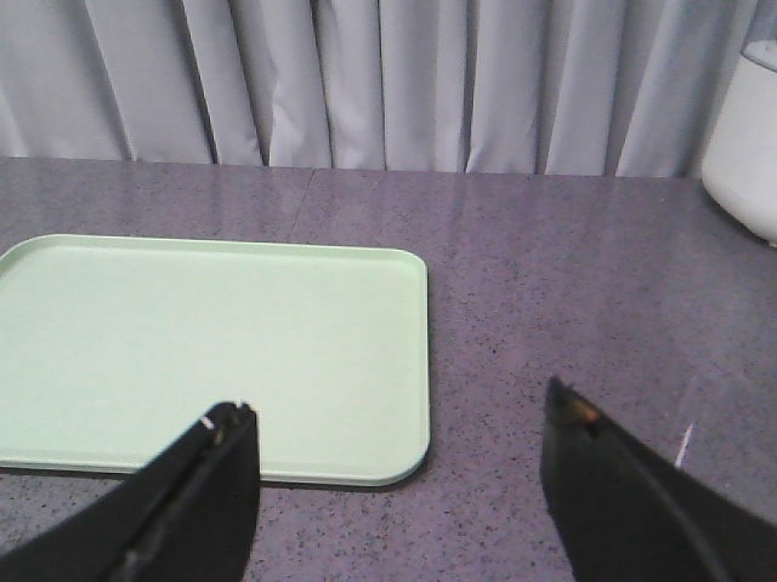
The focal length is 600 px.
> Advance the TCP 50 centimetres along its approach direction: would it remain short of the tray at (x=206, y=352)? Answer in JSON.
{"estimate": false}
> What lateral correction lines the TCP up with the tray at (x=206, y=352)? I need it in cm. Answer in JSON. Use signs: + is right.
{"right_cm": -13.5}
